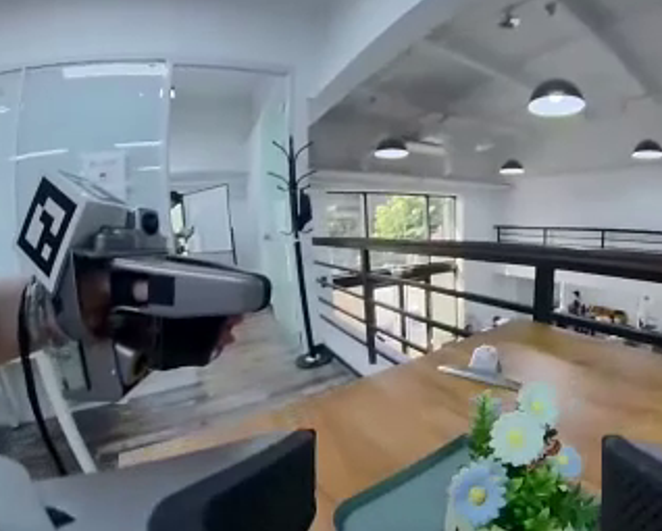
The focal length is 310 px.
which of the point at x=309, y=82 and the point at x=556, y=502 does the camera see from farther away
The point at x=309, y=82.

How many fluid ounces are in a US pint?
There are 16 US fluid ounces in a US pint.

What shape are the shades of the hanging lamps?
The lamp shades are dome-shaped.

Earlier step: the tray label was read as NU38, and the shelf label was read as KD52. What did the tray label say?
NU38

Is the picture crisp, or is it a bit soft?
The picture is a bit soft, with fine details looking blurred.

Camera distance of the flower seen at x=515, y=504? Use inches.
6.2 inches.

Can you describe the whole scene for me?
The view is of an upper-floor indoor space with a wooden table, a green tray and a bunch of pale flowers in front. On the left, a hand holds a gripper-like device with a black-and-white marker on it, near a glass-walled room and a coat stand. Beyond a dark railing, there are hanging lamps and large windows.

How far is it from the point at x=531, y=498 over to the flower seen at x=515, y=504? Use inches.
0.5 inches.

